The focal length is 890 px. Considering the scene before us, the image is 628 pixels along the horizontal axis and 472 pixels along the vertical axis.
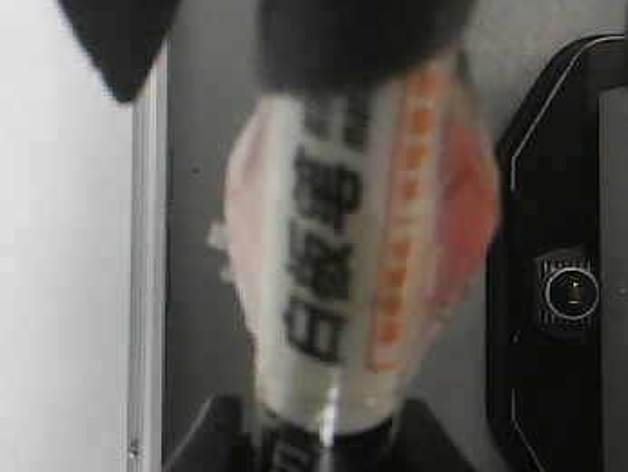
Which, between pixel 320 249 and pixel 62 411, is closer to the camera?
pixel 320 249

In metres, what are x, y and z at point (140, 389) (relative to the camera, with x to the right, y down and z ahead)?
(-0.073, 0.065, 0.376)

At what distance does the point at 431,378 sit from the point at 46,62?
776 millimetres

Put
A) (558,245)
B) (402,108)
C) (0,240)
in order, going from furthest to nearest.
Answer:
(558,245), (0,240), (402,108)

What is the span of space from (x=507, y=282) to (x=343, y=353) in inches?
34.51

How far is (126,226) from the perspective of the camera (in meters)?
0.376

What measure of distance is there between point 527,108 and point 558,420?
0.339 m

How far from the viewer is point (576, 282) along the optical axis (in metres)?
0.836

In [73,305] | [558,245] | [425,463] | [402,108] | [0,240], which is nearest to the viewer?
[402,108]

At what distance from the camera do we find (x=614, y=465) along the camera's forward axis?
30.81 inches

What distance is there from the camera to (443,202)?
0.281 ft

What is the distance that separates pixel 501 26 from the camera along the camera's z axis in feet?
3.497

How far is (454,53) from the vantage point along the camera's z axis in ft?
0.245

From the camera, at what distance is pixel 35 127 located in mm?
342

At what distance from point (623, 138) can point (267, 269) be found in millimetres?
755

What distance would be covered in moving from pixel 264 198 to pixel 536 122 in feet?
2.839

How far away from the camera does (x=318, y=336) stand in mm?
84

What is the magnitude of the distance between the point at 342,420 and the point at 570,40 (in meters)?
1.044

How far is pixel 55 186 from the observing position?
13.72 inches

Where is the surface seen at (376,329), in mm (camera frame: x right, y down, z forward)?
(6, 9, 84)

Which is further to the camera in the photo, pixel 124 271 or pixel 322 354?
pixel 124 271

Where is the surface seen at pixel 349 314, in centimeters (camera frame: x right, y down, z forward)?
(0.3, 0.7, 8.3)

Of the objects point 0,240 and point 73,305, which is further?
point 73,305
